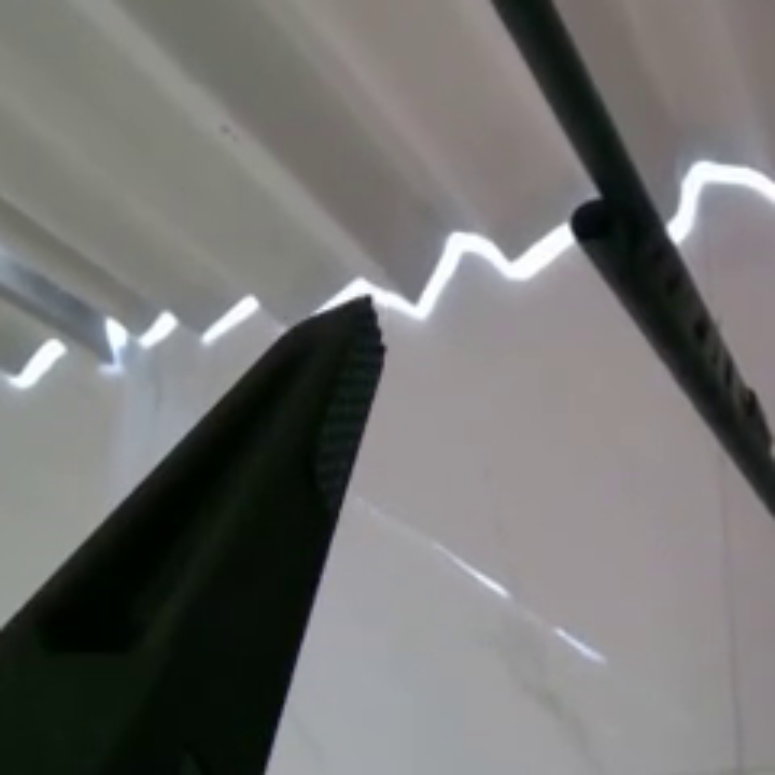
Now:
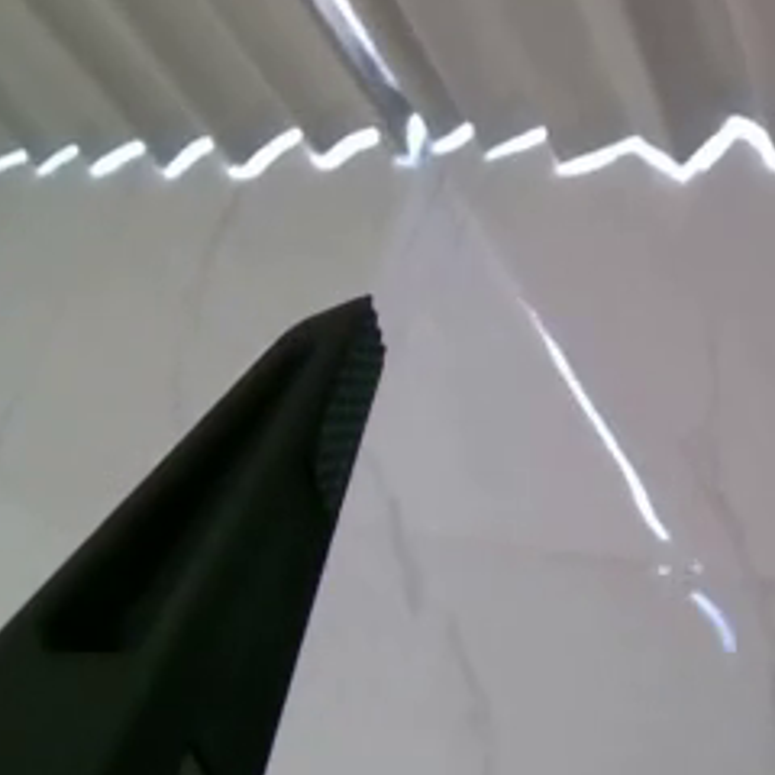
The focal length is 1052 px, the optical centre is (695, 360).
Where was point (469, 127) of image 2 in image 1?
[170, 315]
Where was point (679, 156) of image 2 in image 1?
[409, 291]
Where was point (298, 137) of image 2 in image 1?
out of view
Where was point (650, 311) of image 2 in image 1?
[426, 492]
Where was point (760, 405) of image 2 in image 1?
[567, 576]
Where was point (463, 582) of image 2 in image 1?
out of view
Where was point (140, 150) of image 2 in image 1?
out of view
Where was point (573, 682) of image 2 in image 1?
out of view
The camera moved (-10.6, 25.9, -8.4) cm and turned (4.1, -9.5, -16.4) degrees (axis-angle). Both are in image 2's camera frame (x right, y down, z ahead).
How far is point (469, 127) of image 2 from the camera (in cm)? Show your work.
In image 1: (170, 315)
Lens distortion: small
With the camera's turn undone = (170, 315) rotated by (-4.1, 9.5, 16.4) degrees = (394, 277)
Shift in y = 277 - 127 = 150 px
Pixels from centre = 277 - 360 = -83 px
Depth = (focal length · move down - pixels from centre · move ahead) / shift = (1052 · 25.9 - (-83) · (-8.4)) / 150 = (27246.8 - 697.2) / 150 = 26549.6 / 150 = 177.0 cm
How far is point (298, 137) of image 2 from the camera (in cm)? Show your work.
In image 1: out of view, so can't triangulate
Depth by eye ≈ 191.1 cm
